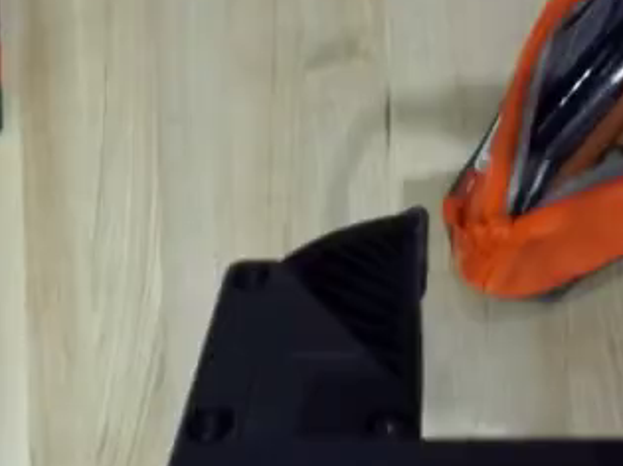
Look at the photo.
**Question:** Of the surface at (x=550, y=119) and the surface at (x=210, y=413), which is a longer way from the camera? Answer in JSON.
**Answer:** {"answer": "surface at (x=550, y=119)"}

**Question:** From this vantage point, how far off is the surface at (x=228, y=401) in centimetres? Answer in JSON.
**Answer:** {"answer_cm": 13.4}

**Question:** Could you check which is nearer to the camera, the surface at (x=380, y=30) or the surface at (x=86, y=417)? Answer in JSON.
**Answer:** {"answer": "surface at (x=380, y=30)"}

**Question:** What's the distance from my viewpoint to the surface at (x=307, y=291) in centimetres? Answer in JSON.
**Answer:** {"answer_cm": 16.1}

**Question:** Camera-to-surface at (x=228, y=194) range in centimetres? Answer in JSON.
**Answer:** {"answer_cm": 42.2}

**Question:** I want to know how far the surface at (x=228, y=401) is from the surface at (x=86, y=417). In centimetres, please. Answer in JSON.
**Answer:** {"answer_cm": 35.6}

